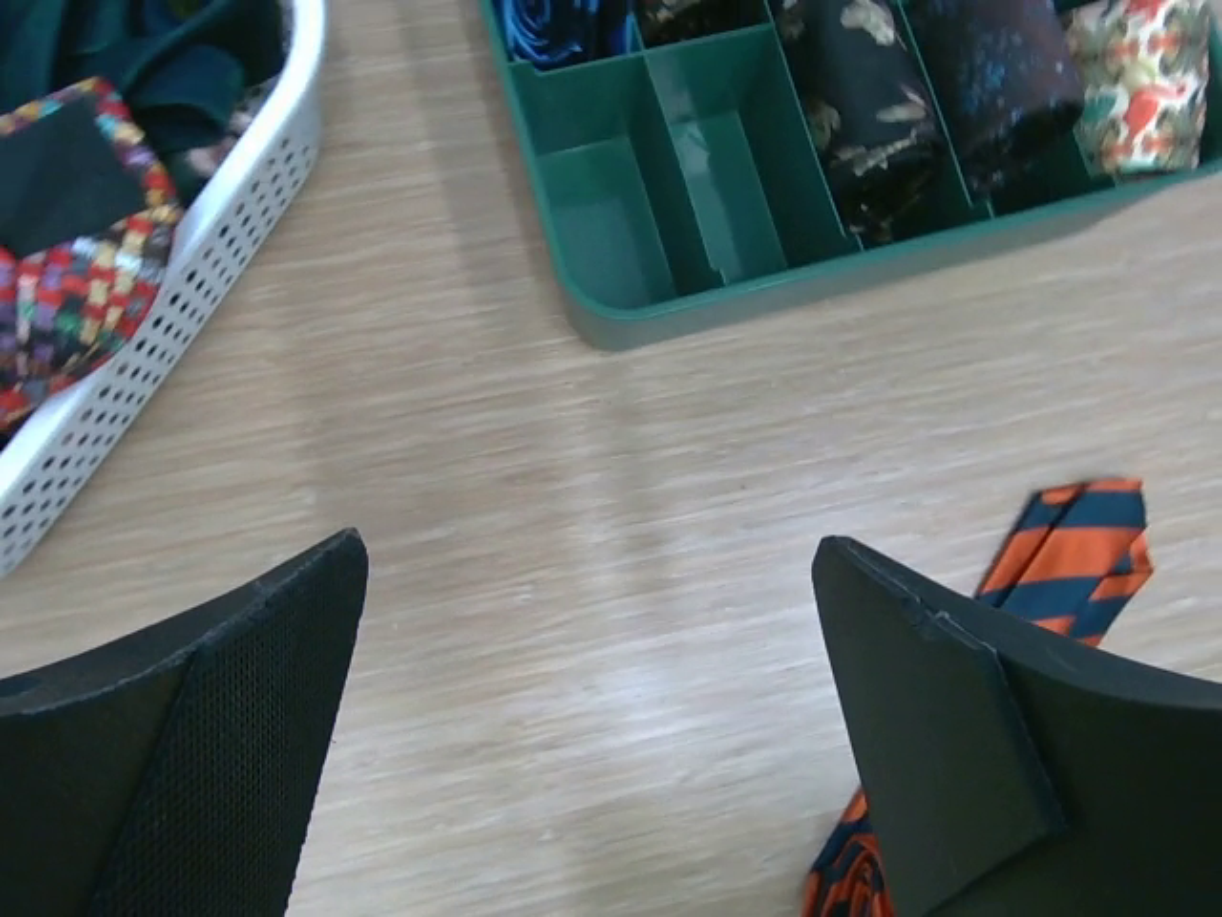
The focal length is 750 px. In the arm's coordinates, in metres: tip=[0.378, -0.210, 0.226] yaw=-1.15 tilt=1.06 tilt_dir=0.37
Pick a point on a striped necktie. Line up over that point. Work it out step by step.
Striped necktie: pixel (1066, 572)
Going straight down, the gripper lands at: (565, 582)
Gap right in the image ≈ 0.244 m
Gap up in the image ≈ 0.004 m
Image right, in the arm's axes = (cos(yaw), sin(yaw)) = (cos(-1.15), sin(-1.15)) = (0.408, -0.913)
Image up, in the arm's axes = (-sin(yaw), cos(yaw)) = (0.913, 0.408)
Move = gap right × image right + gap up × image up = 0.244 × (0.408, -0.913) + 0.004 × (0.913, 0.408) = (0.103, -0.221) m
Target = tip + move = (0.378, -0.210) + (0.103, -0.221) = (0.481, -0.431) m
Distance to move = √(0.103² + (-0.221)²) = 0.244 m
Lined up before moving (within 0.02 m)? 0.244 ≥ 0.02, so no
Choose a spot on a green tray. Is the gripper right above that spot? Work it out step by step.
Green tray: pixel (669, 243)
Going straight down, the gripper lands at: (565, 582)
Gap right in the image ≈ 0.048 m
Gap up in the image ≈ 0.161 m
Image right, in the arm's axes = (cos(yaw), sin(yaw)) = (cos(-1.15), sin(-1.15)) = (0.408, -0.913)
Image up, in the arm's axes = (-sin(yaw), cos(yaw)) = (0.913, 0.408)
Move = gap right × image right + gap up × image up = 0.048 × (0.408, -0.913) + 0.161 × (0.913, 0.408) = (0.167, 0.022) m
Target = tip + move = (0.378, -0.210) + (0.167, 0.022) = (0.545, -0.188) m
Distance to move = √(0.167² + 0.022²) = 0.168 m
Lined up (within 0.02 m)? 0.168 ≥ 0.02, so no
